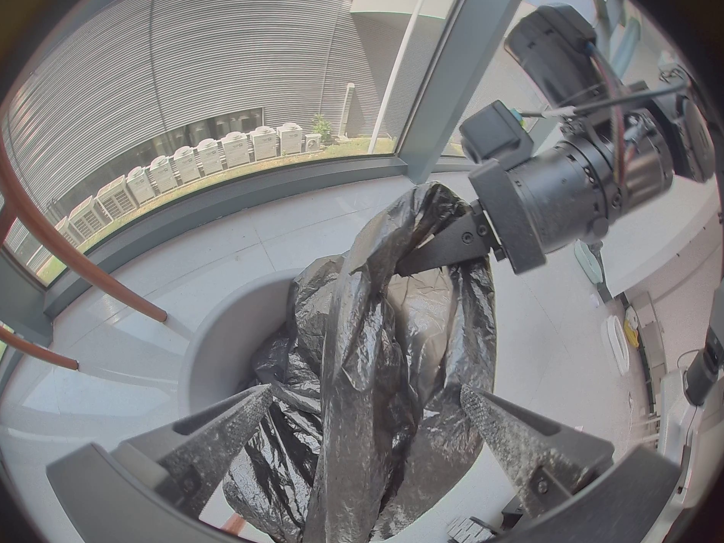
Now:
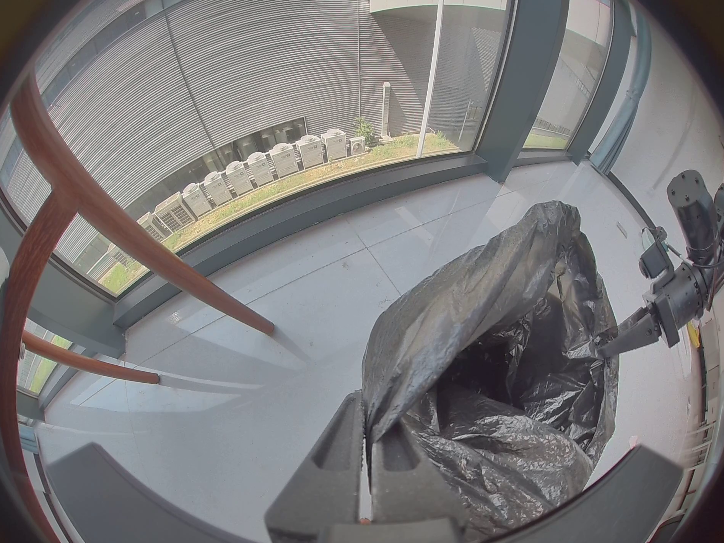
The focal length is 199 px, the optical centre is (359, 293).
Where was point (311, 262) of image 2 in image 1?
[208, 255]
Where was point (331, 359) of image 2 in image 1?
hidden
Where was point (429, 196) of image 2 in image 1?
[337, 195]
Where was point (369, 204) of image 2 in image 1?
[275, 201]
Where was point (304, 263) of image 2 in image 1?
[202, 256]
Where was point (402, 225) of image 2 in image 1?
[301, 222]
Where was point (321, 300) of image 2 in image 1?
[210, 291]
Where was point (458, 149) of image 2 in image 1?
[378, 152]
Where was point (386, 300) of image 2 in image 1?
hidden
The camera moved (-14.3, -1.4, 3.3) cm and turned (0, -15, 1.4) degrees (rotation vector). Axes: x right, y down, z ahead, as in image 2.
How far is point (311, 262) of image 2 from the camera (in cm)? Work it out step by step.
Same point in image 1: (208, 255)
Lens distortion: too large to triangulate
Depth ≈ 46.7 cm
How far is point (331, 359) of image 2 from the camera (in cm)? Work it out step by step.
Same point in image 1: hidden, so can't triangulate
Depth ≈ 36.8 cm
